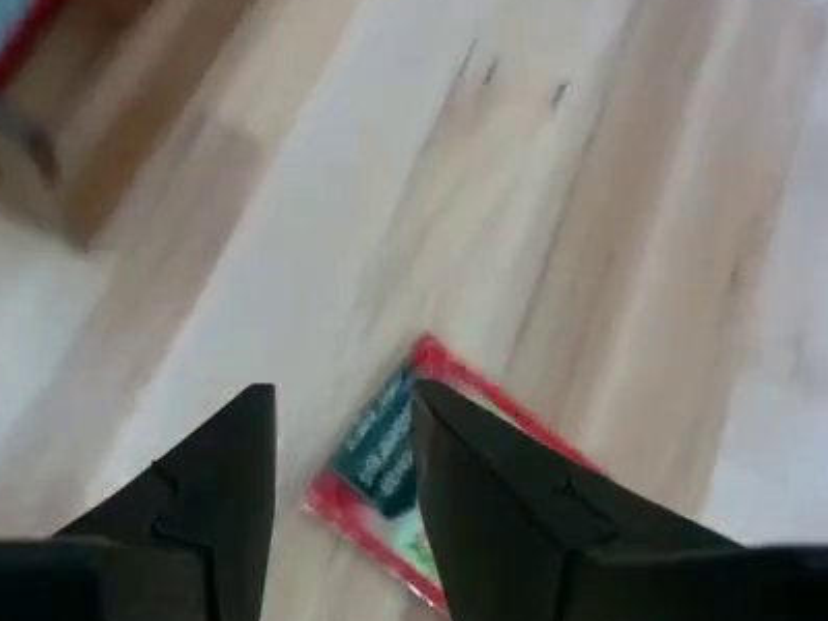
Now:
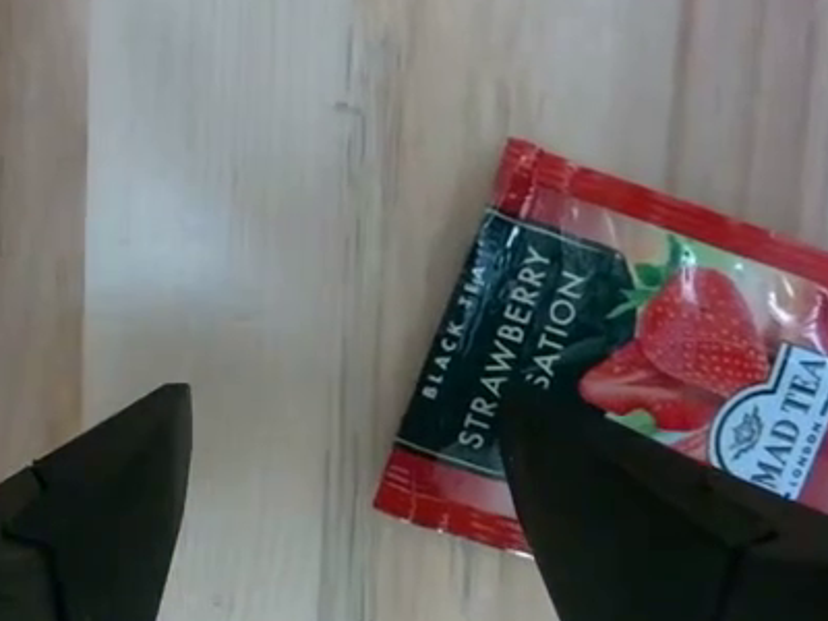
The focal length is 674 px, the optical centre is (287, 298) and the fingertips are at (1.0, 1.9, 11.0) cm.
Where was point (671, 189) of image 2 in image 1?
[499, 381]
